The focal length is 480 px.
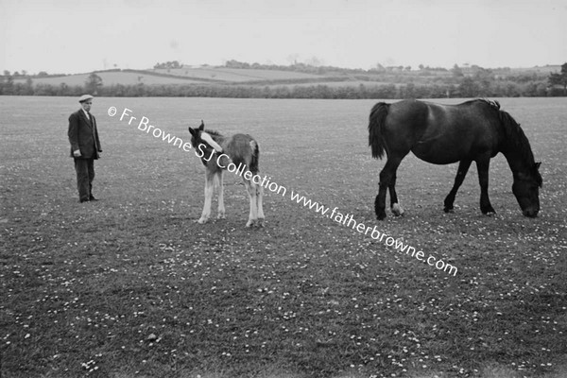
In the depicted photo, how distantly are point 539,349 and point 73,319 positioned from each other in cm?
597

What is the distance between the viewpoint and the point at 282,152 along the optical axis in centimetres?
2456

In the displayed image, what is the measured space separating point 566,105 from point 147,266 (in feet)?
177

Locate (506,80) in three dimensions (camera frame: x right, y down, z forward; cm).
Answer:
(2753, -1333, 5897)

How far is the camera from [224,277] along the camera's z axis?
26.2 feet

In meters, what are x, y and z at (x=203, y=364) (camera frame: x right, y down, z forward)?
(-0.91, 2.00, 5.46)

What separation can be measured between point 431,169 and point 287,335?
15498mm

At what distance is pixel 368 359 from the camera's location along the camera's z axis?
18.3 ft

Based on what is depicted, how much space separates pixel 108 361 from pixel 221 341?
4.35 feet

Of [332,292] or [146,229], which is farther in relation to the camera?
[146,229]

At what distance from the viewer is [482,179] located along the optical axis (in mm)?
11922

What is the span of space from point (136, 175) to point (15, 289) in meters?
10.9

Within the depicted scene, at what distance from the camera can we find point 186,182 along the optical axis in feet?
54.8

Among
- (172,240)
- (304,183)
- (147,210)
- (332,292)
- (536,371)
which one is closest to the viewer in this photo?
(536,371)

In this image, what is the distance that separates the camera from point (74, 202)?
13.3m

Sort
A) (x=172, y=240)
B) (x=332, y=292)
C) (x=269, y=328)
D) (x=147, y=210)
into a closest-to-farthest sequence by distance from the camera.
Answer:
(x=269, y=328)
(x=332, y=292)
(x=172, y=240)
(x=147, y=210)

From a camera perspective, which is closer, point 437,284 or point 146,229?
point 437,284

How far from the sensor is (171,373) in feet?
17.4

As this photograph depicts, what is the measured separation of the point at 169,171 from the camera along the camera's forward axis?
1914 cm

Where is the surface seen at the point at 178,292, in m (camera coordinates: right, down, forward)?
(-1.63, 1.60, 7.39)

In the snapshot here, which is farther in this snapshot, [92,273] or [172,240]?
[172,240]

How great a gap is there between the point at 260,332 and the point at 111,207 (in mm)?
8016

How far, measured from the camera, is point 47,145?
26500 millimetres
